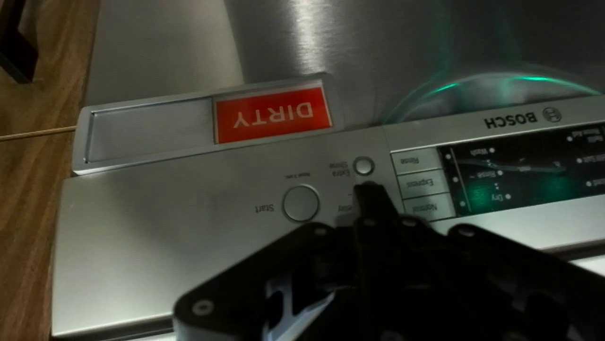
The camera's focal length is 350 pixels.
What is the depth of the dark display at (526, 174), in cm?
21.9
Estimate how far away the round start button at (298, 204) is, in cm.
20.8
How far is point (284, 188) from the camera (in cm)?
20.7
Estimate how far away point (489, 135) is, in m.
0.218
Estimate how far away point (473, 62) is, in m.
0.261
